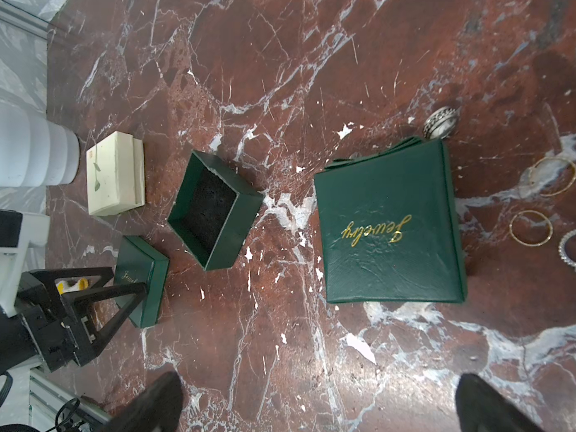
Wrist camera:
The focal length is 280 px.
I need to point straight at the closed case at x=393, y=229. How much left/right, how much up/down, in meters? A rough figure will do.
right 0.04 m; up 0.01 m
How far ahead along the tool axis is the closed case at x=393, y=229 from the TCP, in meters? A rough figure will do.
0.08 m
